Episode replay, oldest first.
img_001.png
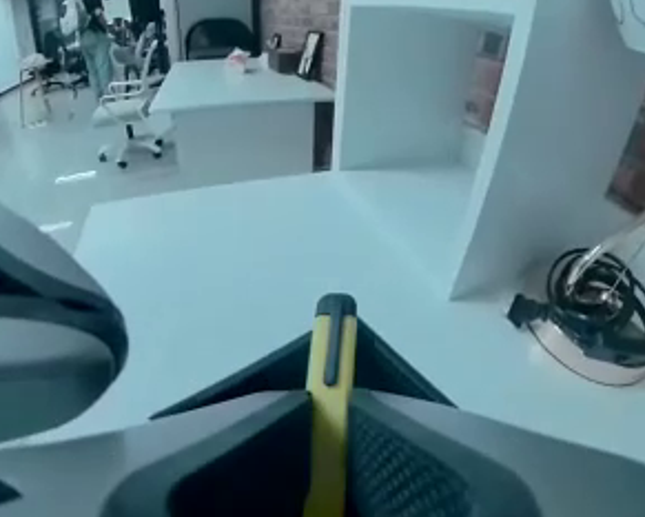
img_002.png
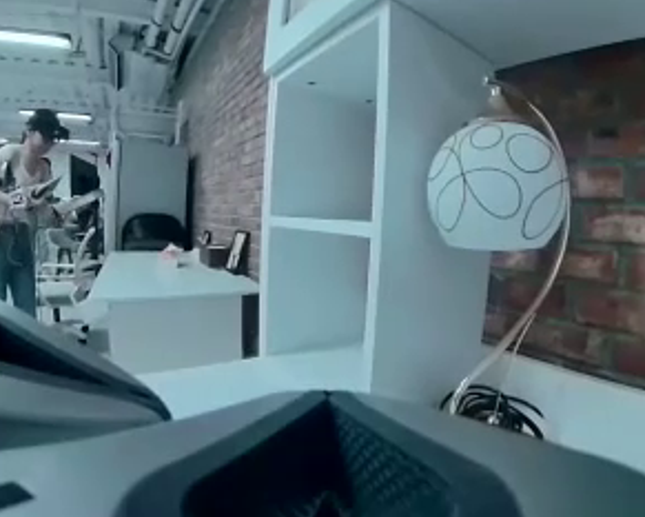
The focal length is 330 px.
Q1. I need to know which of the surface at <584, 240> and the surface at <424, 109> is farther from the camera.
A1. the surface at <584, 240>

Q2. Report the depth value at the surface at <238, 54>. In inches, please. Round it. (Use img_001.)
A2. 52 inches

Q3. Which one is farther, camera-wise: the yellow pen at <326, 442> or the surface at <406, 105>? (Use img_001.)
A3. the surface at <406, 105>

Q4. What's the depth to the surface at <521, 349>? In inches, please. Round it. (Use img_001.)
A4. 10 inches

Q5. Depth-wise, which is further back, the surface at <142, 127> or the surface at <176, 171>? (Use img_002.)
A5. the surface at <142, 127>

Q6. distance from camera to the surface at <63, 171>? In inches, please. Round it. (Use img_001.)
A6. 85 inches

